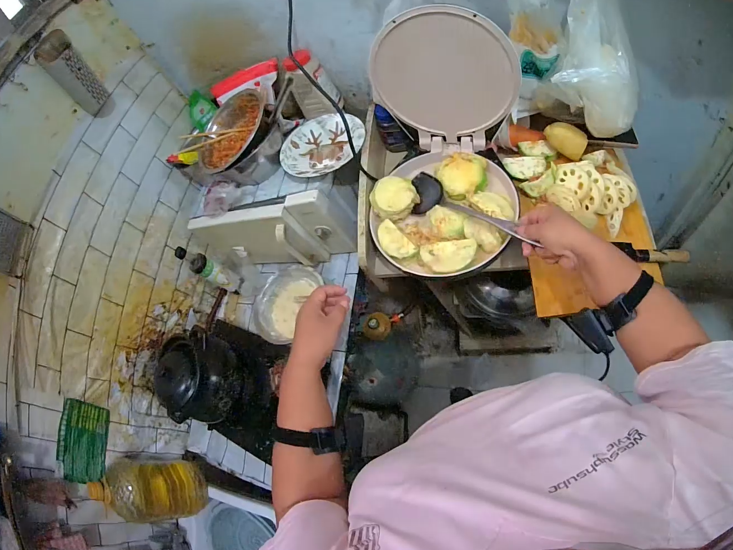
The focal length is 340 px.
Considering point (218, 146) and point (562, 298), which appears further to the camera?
point (218, 146)

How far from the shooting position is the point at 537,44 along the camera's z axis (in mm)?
460

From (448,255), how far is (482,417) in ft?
0.93

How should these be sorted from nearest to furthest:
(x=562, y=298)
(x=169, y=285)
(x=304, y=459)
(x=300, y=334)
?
(x=304, y=459) < (x=300, y=334) < (x=562, y=298) < (x=169, y=285)

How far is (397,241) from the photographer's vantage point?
0.60 metres

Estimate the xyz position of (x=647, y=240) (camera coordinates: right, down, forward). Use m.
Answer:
(0.516, -0.066, 0.474)

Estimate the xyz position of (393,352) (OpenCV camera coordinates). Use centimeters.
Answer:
(9.0, 26.7, 116.2)

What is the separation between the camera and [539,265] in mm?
535

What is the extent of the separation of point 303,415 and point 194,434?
0.65m

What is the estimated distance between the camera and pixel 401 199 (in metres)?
0.62

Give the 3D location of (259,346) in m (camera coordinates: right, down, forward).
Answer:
(-0.268, 0.174, 0.807)

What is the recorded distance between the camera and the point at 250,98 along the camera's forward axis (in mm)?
688

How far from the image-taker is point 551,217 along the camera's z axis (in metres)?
0.41

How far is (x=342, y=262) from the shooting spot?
887 millimetres

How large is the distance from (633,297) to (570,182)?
293 millimetres

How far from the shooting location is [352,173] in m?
0.77

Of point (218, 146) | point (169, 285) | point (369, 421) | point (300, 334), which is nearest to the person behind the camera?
point (300, 334)

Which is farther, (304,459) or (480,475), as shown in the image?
(304,459)

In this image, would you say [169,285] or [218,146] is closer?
[218,146]

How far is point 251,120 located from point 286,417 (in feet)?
2.13

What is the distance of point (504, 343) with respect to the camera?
1.27 metres

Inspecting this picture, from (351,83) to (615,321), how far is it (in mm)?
757

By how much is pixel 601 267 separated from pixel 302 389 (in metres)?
0.42
